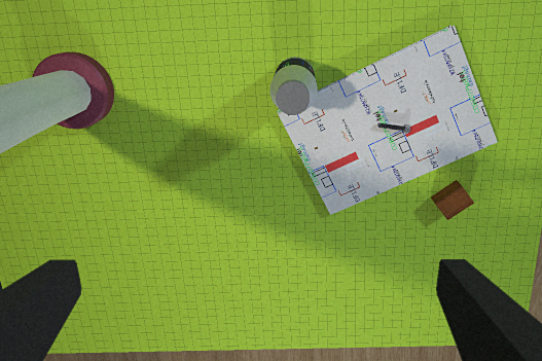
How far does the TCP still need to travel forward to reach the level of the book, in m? 0.39 m
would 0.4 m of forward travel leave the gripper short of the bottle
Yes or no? No
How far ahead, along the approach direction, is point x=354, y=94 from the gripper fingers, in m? 0.39 m
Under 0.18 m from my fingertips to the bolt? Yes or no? No
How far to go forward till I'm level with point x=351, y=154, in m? 0.39 m
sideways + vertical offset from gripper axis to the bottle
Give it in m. 0.01 m to the right, 0.00 m up
